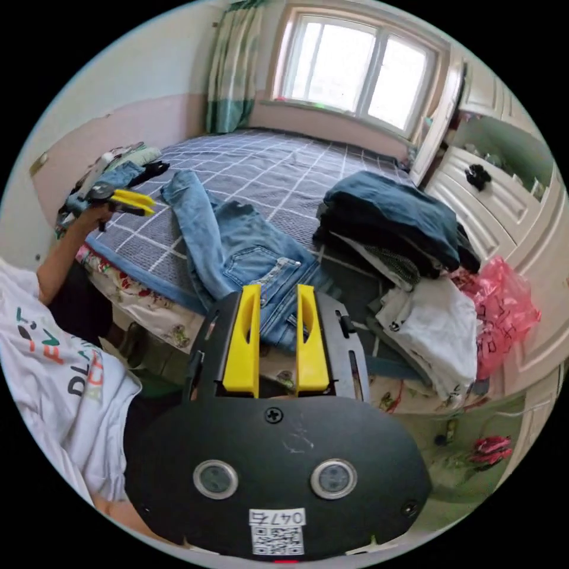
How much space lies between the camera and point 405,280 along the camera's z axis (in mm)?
341

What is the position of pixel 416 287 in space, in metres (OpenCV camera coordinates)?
(0.306, 0.002, 0.319)

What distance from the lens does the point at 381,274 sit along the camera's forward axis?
43.6cm

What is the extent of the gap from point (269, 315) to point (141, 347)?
821 millimetres

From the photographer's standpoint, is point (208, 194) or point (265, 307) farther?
point (208, 194)

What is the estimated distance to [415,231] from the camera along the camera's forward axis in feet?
0.882

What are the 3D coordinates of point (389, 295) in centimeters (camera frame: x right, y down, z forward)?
(24.9, 2.0, 35.3)

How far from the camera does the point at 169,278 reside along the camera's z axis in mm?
333

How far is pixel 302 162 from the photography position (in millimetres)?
886

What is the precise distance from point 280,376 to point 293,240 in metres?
0.317

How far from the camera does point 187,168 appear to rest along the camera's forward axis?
2.195 ft

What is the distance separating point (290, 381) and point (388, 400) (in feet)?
0.780

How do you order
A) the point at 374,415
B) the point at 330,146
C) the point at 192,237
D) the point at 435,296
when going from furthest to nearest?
the point at 330,146
the point at 192,237
the point at 435,296
the point at 374,415

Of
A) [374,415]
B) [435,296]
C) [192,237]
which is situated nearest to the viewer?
[374,415]

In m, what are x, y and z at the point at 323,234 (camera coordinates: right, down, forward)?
(0.108, -0.152, 0.460)

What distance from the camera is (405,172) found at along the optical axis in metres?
1.223

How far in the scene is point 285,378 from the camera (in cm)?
27.7

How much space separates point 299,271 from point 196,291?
22.4 cm

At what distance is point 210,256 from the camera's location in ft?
1.128

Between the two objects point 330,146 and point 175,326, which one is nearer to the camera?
point 175,326

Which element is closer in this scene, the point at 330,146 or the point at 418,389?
the point at 418,389

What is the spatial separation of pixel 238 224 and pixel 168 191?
1.303 feet

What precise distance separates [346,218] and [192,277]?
0.361m
